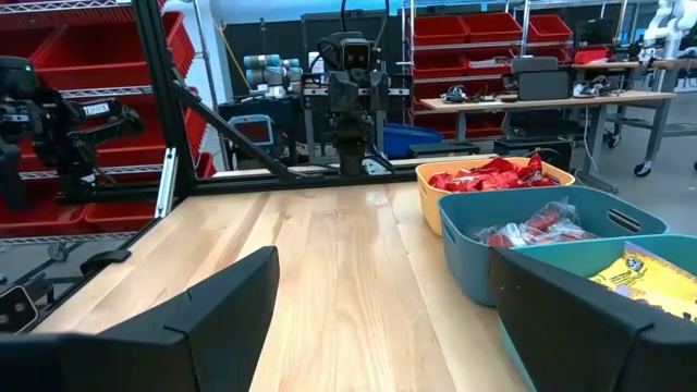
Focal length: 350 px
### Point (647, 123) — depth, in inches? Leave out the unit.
127.1

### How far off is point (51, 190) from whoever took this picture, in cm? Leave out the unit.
186.0

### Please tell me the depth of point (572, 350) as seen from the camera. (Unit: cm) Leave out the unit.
7.1

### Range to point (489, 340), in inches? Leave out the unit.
12.6

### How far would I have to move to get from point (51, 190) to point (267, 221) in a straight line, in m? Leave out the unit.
1.909

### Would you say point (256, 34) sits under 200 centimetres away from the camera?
Nope.

